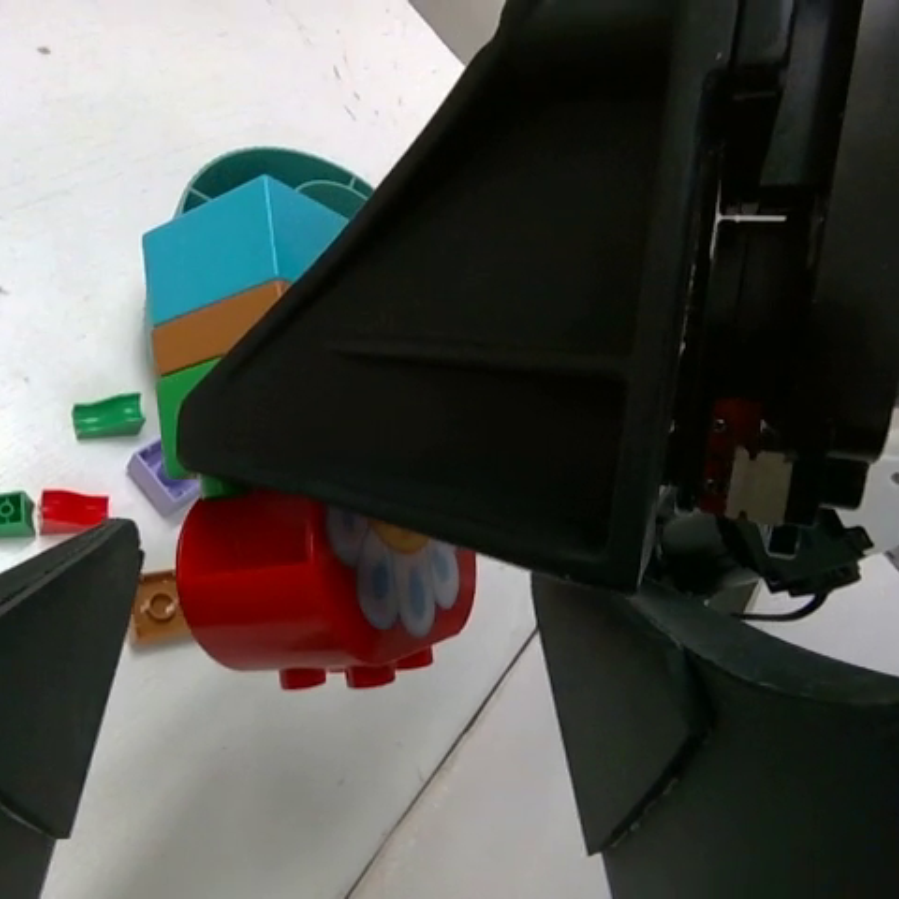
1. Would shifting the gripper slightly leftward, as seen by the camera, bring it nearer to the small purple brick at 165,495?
yes
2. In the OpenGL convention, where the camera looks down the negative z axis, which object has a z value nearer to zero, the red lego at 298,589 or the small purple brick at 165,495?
the red lego
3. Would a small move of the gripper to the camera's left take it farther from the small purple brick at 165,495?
no
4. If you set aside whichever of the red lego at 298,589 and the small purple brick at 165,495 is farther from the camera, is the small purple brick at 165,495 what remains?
no
